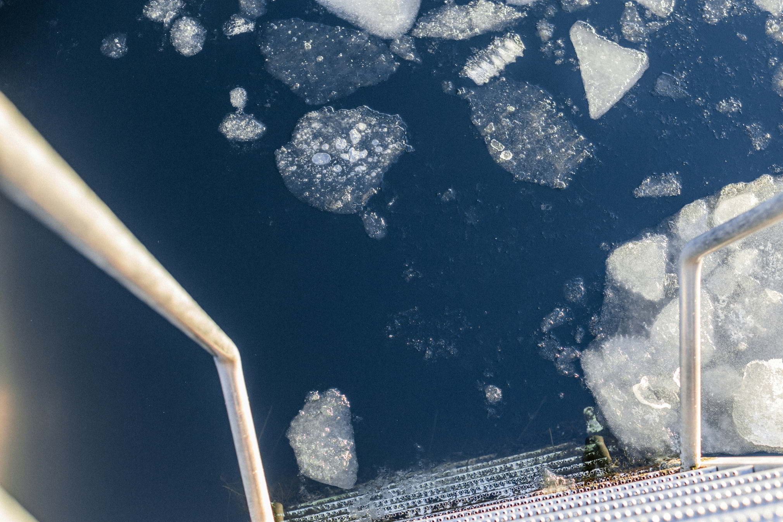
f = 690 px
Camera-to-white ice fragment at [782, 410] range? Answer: 1.82 metres
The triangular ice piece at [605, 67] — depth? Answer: 2.04 metres
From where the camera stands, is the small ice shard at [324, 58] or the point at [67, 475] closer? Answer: The point at [67, 475]
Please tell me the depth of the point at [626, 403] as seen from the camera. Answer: 1.83 metres
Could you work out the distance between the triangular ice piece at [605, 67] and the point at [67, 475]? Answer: 1.83 metres
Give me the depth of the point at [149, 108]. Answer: 1.96 metres
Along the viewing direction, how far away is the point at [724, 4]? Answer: 2.11 metres
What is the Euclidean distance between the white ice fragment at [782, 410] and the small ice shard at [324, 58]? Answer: 1.60 metres
